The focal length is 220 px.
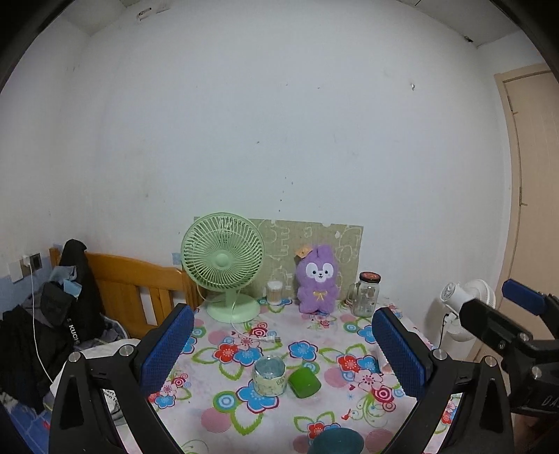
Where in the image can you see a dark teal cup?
[338, 442]

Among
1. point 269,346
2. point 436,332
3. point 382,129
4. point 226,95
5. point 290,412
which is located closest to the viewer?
point 290,412

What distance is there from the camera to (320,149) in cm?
68.0

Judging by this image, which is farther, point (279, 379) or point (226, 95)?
point (226, 95)

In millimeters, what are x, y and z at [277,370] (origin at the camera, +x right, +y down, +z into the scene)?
(-8, 237, 352)

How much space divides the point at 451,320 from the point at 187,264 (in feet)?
3.417

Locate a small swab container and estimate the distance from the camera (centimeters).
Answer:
[274,291], 72.7 centimeters

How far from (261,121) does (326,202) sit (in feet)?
1.185

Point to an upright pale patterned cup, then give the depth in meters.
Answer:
(268,375), 0.340 meters

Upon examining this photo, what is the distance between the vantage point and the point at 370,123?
2.163 ft

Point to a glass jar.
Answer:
[365, 295]

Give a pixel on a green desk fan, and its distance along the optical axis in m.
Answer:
[223, 262], 0.517 m

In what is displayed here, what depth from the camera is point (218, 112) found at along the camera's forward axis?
0.631 meters

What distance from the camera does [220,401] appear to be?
325mm

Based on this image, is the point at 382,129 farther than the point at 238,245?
Yes

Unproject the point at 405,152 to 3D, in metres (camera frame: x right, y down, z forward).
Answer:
(0.488, -0.357, 0.687)

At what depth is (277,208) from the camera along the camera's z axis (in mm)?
721

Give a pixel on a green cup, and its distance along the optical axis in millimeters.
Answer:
[304,382], 347 millimeters

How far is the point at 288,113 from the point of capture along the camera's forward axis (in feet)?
2.119

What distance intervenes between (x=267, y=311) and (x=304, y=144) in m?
0.576

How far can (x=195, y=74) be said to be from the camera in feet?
1.907

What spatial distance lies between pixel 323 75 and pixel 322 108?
0.510 ft

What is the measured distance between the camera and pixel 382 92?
2.056 ft
